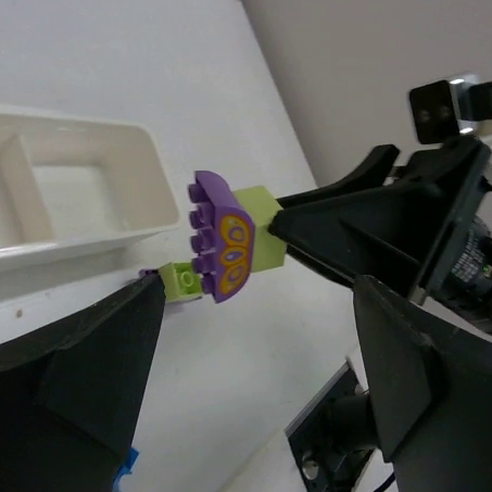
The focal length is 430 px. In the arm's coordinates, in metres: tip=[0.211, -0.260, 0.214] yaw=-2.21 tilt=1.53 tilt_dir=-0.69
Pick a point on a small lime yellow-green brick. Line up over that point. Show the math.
Small lime yellow-green brick: at (257, 201)
Going straight down, the gripper lands at: (0, 392)
Error right in the image ≈ 0.023 m
Error up in the image ≈ 0.067 m
Image right, in the arm's axes = (cos(yaw), sin(yaw)) = (cos(-2.21), sin(-2.21)) = (-0.597, -0.803)
Image up, in the arm's axes = (-sin(yaw), cos(yaw)) = (0.803, -0.597)
Move = error right · image right + error up · image up = 0.023 · (-0.597, -0.803) + 0.067 · (0.803, -0.597) = (0.040, -0.058) m
New position = tip + move = (0.211, -0.260) + (0.040, -0.058) = (0.251, -0.318) m
Length of the move = √(0.040² + (-0.058)²) = 0.070 m
Lined up to begin with (within 0.02 m)? 0.070 ≥ 0.02, so no
